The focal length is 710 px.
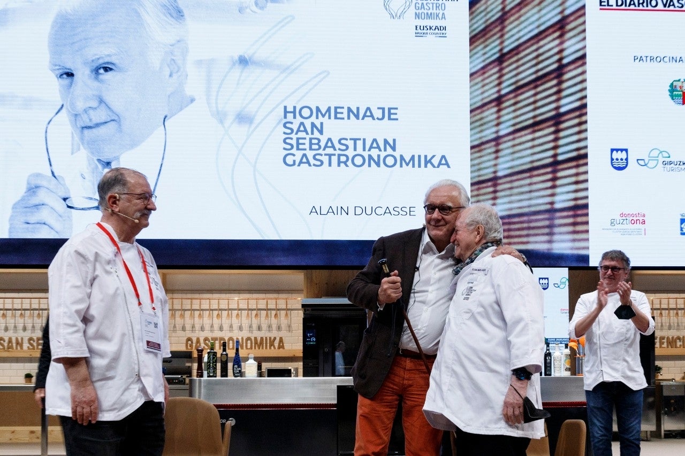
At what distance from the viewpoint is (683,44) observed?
22.2ft

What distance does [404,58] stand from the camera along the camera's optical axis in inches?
256

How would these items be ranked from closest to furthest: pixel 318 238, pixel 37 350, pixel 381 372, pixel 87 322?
1. pixel 87 322
2. pixel 381 372
3. pixel 318 238
4. pixel 37 350

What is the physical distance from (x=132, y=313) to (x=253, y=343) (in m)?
5.54

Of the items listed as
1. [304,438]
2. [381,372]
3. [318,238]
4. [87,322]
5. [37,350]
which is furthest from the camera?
[37,350]

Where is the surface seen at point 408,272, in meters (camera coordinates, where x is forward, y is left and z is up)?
(2.96, -0.27, -0.19)

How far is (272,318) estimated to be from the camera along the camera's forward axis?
26.2ft

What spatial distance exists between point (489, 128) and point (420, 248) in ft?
12.7

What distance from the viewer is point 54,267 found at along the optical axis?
2.37 m

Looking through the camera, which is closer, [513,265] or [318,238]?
[513,265]

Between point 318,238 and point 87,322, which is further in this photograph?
point 318,238

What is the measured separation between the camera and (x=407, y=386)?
2.84 meters

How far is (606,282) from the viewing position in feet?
14.2

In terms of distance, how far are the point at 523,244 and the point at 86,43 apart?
432cm

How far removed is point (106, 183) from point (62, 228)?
392cm

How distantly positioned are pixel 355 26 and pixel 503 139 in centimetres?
172

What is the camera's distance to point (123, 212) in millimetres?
2555

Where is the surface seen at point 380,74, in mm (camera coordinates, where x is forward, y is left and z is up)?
(6477, -343, 1400)

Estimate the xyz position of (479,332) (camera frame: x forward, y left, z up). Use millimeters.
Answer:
(2463, -472, -362)

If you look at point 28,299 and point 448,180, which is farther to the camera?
point 28,299

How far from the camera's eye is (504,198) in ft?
21.8

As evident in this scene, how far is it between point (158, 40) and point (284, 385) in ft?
10.8

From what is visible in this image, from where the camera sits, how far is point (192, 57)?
6.39 m
